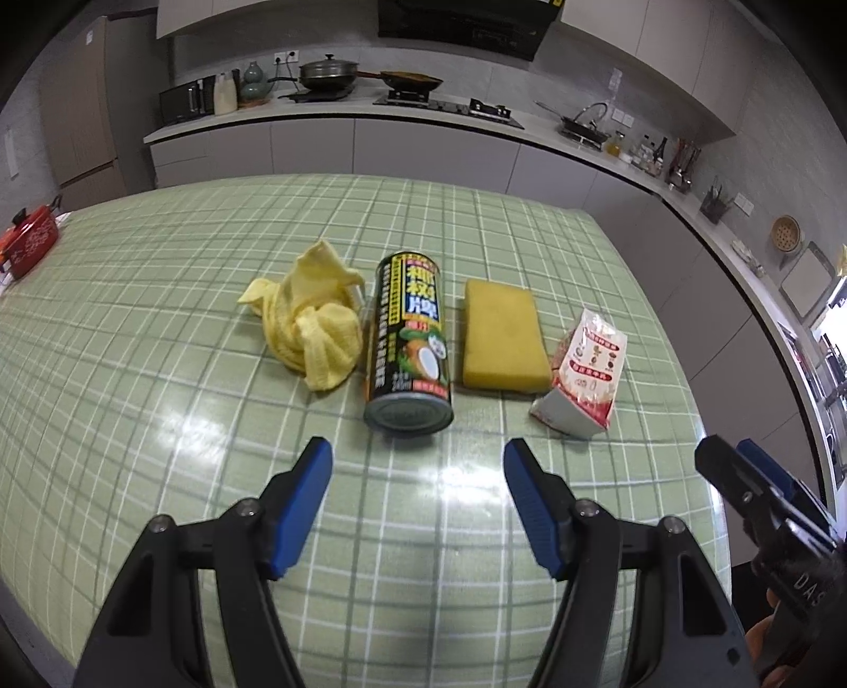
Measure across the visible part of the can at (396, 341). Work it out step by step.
Physical size: about 5.0 cm
Edge pixels: (366, 341), (445, 341)
Apparent size = 445 - 366 = 79 px
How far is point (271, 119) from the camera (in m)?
1.125
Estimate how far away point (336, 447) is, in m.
0.193
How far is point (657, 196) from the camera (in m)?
1.227
